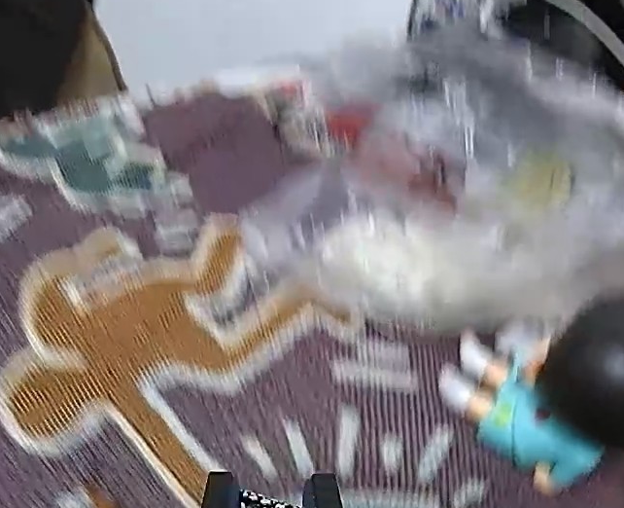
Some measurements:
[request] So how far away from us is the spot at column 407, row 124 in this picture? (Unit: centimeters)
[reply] 32.8 cm
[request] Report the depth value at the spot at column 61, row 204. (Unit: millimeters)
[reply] 330 mm
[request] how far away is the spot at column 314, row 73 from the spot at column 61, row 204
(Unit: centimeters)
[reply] 16.5 cm
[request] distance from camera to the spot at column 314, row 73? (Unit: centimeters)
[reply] 33.6 cm
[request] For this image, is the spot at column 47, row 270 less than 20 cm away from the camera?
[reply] No
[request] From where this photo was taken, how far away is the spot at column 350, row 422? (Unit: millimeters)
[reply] 249 mm
